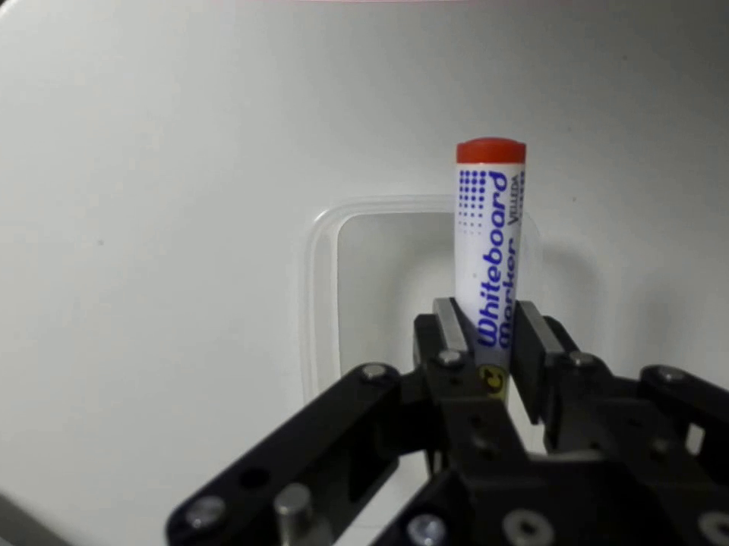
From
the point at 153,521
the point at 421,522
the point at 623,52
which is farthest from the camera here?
the point at 153,521

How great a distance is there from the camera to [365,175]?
291 mm

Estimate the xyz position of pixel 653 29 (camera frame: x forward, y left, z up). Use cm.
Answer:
(27.4, -14.5, 12.3)

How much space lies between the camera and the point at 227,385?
321 millimetres

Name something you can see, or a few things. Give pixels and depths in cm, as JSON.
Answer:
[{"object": "white whiteboard marker", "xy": [487, 250], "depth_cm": 15.6}]

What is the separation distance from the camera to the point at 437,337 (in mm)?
150

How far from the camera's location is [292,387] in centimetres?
32.2

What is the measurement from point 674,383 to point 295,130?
219 millimetres

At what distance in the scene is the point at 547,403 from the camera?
5.24 inches

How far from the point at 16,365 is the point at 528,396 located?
293 millimetres

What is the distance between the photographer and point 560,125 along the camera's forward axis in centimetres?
28.5

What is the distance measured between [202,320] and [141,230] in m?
0.057

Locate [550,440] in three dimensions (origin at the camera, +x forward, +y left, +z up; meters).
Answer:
(0.133, -0.045, -0.041)

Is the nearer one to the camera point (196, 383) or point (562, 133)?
point (562, 133)

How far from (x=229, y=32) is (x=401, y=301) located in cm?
16.1

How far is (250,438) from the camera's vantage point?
330mm

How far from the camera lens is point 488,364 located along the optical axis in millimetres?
163

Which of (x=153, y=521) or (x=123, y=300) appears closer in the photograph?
(x=123, y=300)
